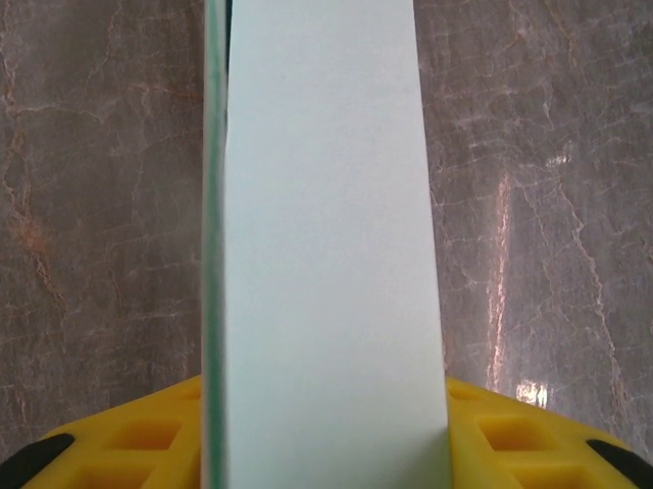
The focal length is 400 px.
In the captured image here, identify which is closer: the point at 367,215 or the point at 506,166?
the point at 367,215

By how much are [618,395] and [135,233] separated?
0.758 ft

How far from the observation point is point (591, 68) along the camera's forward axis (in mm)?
207

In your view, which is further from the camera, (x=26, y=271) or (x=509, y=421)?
(x=26, y=271)

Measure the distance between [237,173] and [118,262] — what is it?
0.441 feet

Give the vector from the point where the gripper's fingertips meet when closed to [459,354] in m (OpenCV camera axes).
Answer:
(0.061, 0.014, 0.086)

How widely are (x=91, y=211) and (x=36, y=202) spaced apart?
2.5cm

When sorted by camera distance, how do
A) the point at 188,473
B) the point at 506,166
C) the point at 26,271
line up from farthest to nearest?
the point at 506,166 → the point at 26,271 → the point at 188,473

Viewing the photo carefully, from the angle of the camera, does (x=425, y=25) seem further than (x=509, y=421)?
Yes

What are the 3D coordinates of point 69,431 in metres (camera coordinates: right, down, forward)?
(-0.042, 0.031, 0.066)

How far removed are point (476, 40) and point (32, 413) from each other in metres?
0.27

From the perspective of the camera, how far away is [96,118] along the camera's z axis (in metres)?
0.19

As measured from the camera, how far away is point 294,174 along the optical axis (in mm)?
70

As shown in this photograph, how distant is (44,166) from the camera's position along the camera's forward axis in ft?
0.60

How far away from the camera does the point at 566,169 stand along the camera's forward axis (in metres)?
0.20

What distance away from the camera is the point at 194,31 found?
0.20 metres

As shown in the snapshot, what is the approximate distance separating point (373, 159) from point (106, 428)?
6.6 cm

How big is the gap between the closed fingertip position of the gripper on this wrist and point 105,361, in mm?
122

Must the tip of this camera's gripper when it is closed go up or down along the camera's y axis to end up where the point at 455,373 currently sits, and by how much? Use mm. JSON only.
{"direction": "down", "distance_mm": 22}

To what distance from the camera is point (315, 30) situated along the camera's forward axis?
3.07 inches

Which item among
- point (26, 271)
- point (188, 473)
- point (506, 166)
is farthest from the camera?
point (506, 166)

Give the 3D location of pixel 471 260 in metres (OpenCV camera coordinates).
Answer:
(0.070, 0.007, 0.187)

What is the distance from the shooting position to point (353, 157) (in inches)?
2.87

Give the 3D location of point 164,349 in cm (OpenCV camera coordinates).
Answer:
(-6.8, 4.5, 17.3)

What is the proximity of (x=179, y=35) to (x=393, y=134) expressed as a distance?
170mm

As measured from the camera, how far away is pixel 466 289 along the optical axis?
0.18 m

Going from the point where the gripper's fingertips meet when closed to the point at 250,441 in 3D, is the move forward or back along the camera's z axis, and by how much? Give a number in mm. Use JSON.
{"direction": "back", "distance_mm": 32}
